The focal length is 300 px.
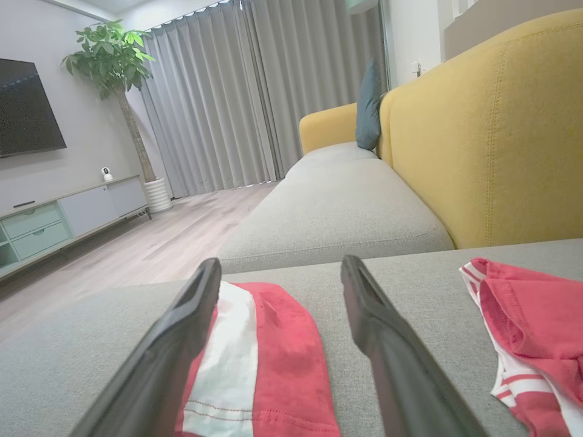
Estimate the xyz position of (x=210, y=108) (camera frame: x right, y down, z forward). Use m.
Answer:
(-1.020, -1.370, 3.815)

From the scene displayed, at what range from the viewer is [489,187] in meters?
0.527

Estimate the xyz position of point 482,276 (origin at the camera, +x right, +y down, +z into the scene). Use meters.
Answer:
(0.189, 0.058, 0.298)

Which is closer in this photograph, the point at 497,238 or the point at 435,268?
the point at 435,268

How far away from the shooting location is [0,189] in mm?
2077

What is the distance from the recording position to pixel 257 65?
3.587m

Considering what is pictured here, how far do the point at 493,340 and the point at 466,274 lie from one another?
82mm

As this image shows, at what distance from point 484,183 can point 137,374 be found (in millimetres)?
605

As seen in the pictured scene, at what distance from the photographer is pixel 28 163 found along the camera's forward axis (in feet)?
7.602

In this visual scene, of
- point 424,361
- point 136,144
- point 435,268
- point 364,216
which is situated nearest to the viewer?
point 424,361

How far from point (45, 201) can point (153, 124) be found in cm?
222.9

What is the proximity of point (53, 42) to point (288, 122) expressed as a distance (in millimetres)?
2451

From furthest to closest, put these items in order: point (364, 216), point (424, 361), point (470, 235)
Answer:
point (364, 216) → point (470, 235) → point (424, 361)

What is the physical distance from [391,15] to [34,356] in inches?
134.38

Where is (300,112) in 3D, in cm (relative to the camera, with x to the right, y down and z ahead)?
(10.0, -125.8, 368.5)

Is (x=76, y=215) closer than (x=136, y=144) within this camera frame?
Yes

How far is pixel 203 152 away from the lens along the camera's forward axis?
13.104 ft

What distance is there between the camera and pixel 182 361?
7.0 cm

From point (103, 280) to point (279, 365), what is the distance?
186.4 cm

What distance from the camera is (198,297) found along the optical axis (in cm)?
8.5

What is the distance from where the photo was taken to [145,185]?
3296mm

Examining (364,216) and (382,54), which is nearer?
(364,216)

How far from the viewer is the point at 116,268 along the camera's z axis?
1.837 metres
